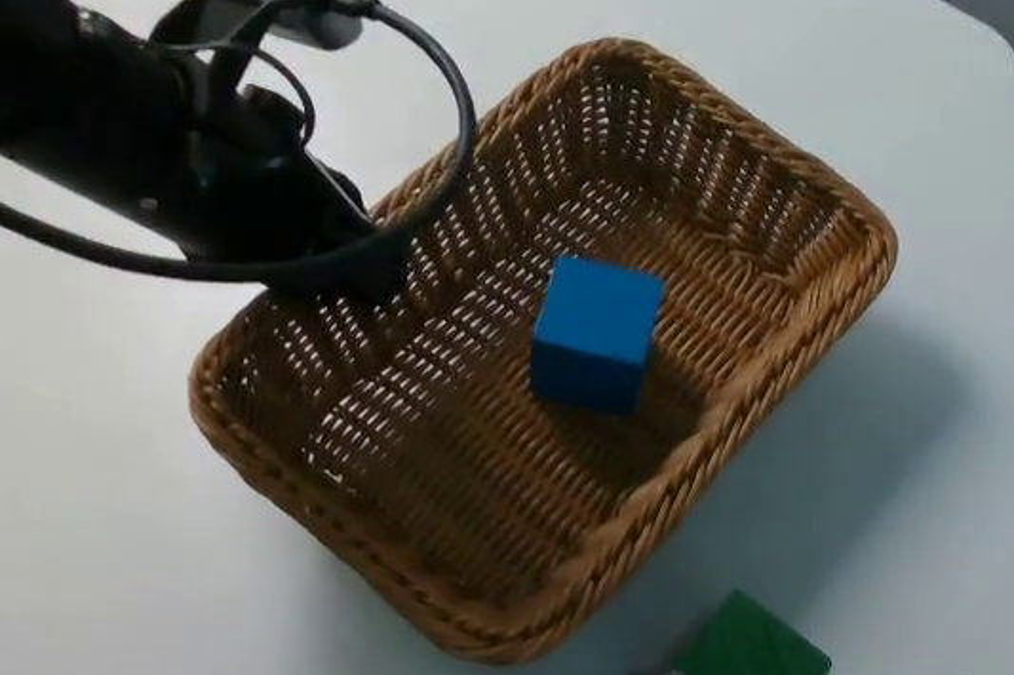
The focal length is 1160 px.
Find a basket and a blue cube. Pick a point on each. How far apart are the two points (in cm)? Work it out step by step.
Basket: pixel (497, 510), depth ≈ 54.3 cm
Blue cube: pixel (594, 329), depth ≈ 52.7 cm
Offset in the image plane ≈ 9.5 cm
Depth offset = 54.3 - 52.7 = 1.6 cm
Straight-line distance = √(offset in the image plane² + depth offset²) = √(9.5² + 1.6²) = 9.6 cm
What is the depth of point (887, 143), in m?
0.673
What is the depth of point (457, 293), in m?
0.607
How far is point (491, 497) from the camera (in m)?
0.547
